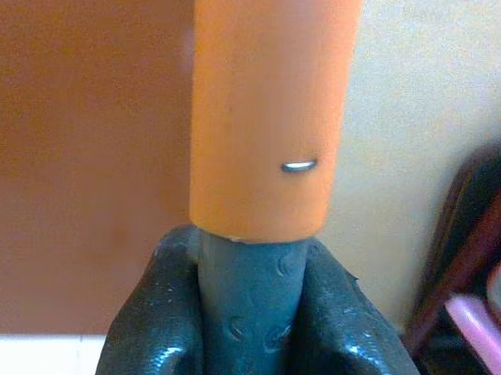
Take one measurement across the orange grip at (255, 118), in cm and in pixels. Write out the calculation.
Actual span ~ 2.2 cm
Opposite edges: (192, 117), (341, 121)
Span in the image = sqrt((341 - 192)**2 + (121 - 117)**2) = 149 px
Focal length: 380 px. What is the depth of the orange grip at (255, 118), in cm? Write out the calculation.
Distance = focal length * actual span / span in the image = 380 * 2.2 / 149 = 5.6 cm
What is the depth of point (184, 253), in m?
0.074
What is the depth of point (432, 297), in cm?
81.1
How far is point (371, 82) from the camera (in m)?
0.653
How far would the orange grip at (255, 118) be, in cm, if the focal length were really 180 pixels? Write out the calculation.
Distance = focal length * actual span / span in the image = 180 * 2.2 / 149 = 2.7 cm
